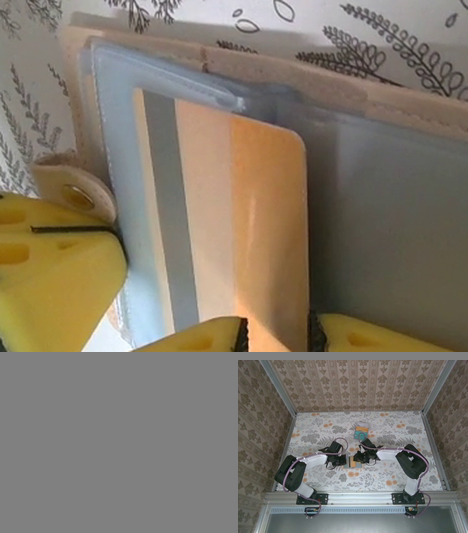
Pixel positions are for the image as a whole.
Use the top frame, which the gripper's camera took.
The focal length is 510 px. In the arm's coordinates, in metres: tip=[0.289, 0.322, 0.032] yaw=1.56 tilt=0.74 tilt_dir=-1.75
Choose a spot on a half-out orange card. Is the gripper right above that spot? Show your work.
Half-out orange card: pixel (245, 224)
Where the gripper would land: (300, 322)
Offset right in the image ≈ -0.014 m
Offset up in the image ≈ 0.016 m
Image right, in the arm's axes = (cos(yaw), sin(yaw)) = (cos(1.56), sin(1.56)) = (0.011, 1.000)
Image up, in the arm's axes = (-sin(yaw), cos(yaw)) = (-1.000, 0.011)
Move = offset right × image right + offset up × image up = -0.014 × (0.011, 1.000) + 0.016 × (-1.000, 0.011) = (-0.016, -0.014) m
Target = tip + move = (0.289, 0.322) + (-0.016, -0.014) = (0.273, 0.308) m
Distance to move = √((-0.016)² + (-0.014)²) = 0.021 m
Lined up (within 0.02 m)? 0.021 ≥ 0.02, so no
